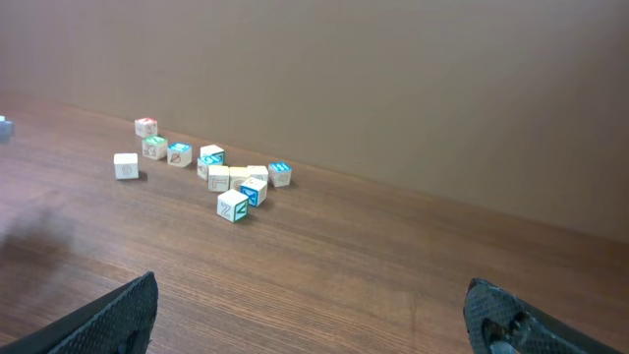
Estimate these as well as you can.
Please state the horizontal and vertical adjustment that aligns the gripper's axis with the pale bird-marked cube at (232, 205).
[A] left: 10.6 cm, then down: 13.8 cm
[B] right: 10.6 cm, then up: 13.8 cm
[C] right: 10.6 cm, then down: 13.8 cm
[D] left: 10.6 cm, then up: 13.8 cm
A
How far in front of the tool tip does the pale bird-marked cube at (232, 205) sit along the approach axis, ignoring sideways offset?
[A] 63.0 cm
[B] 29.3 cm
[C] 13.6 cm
B
